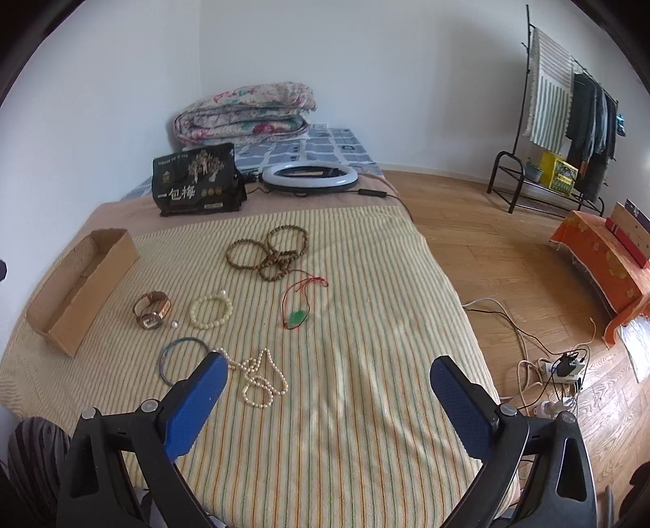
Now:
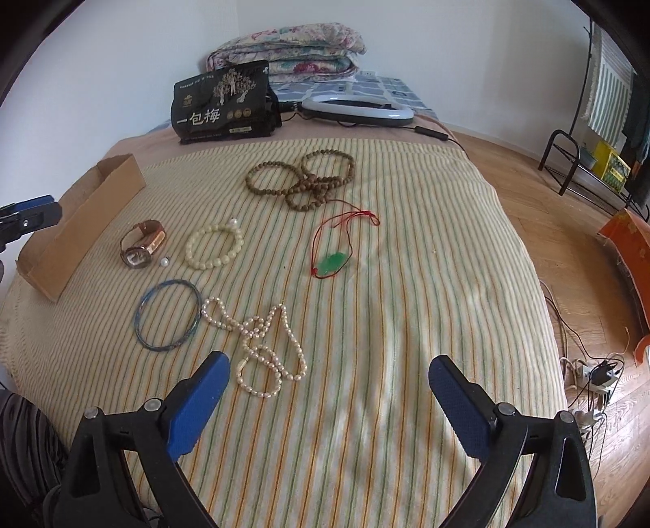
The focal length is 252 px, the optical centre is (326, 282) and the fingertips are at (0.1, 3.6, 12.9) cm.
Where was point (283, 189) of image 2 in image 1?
[256, 265]
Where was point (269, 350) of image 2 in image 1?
[262, 378]
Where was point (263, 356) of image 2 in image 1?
[259, 382]
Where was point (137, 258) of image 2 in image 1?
[151, 321]
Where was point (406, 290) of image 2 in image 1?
[348, 330]
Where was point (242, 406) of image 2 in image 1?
[249, 415]
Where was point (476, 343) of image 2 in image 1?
[401, 360]
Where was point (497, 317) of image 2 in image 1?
[418, 340]
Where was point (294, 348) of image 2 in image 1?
[278, 375]
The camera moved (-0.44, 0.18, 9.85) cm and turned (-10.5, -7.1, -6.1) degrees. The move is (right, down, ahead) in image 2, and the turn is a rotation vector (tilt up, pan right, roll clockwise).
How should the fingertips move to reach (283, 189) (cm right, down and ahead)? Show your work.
In image 1: (256, 265)
Lens distortion: too large to triangulate
Estimated depth ≈ 25.1 cm
Right of the camera ≈ -4.5 cm
Down from the camera ≈ -9.8 cm
From the fingertips = (right, down, depth) - fingertips = (-4.5, -9.8, 25.1) - (0.1, 3.6, 12.9) = (-4.6, -13.4, 12.2) cm
Between the fingers? no
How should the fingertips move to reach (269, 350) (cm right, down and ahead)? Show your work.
In image 1: (262, 378)
Lens distortion: too large to triangulate
Estimated depth ≈ 16.4 cm
Right of the camera ≈ -3.9 cm
Down from the camera ≈ 4.6 cm
From the fingertips = (right, down, depth) - fingertips = (-3.9, 4.6, 16.4) - (0.1, 3.6, 12.9) = (-4.0, 1.0, 3.5) cm
Between the fingers? no
